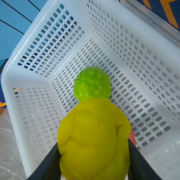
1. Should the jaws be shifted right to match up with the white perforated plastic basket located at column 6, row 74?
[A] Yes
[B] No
B
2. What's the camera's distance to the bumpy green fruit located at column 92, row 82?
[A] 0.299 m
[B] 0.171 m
B
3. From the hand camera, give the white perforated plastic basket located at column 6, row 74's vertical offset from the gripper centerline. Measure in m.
0.006 m up
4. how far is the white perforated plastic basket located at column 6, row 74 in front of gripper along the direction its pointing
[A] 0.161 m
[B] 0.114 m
A
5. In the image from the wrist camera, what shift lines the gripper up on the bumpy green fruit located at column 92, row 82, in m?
0.002 m to the left and 0.017 m up
